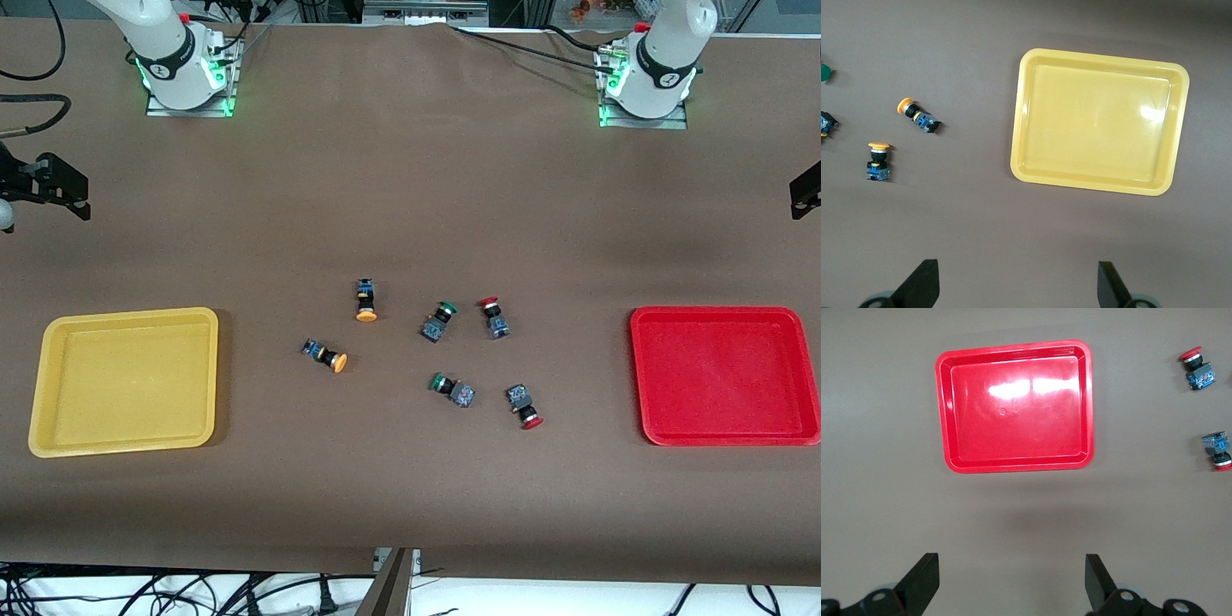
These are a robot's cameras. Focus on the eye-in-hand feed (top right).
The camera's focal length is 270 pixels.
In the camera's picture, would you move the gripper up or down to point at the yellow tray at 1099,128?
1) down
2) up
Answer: 2
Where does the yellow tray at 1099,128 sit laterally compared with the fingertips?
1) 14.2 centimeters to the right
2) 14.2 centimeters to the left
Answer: 1
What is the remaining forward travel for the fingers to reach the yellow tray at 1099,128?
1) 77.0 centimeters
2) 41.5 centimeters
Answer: 2
